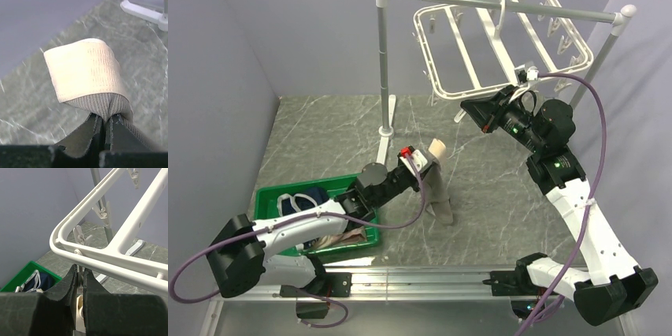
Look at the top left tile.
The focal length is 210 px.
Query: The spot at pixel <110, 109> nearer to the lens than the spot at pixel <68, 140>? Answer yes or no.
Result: no
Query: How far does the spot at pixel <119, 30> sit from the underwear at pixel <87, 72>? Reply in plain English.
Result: The direct distance between the underwear at pixel <87, 72> and the spot at pixel <119, 30> works out to 0.542 m.
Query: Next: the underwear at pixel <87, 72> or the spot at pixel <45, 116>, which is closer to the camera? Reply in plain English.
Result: Between the spot at pixel <45, 116> and the underwear at pixel <87, 72>, the nearer to the camera turns out to be the underwear at pixel <87, 72>.
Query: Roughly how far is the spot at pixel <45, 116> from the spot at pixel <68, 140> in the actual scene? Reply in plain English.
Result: The spot at pixel <68, 140> lies at a distance from the spot at pixel <45, 116> of about 0.418 m.
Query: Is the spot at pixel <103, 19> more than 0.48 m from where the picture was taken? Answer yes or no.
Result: yes
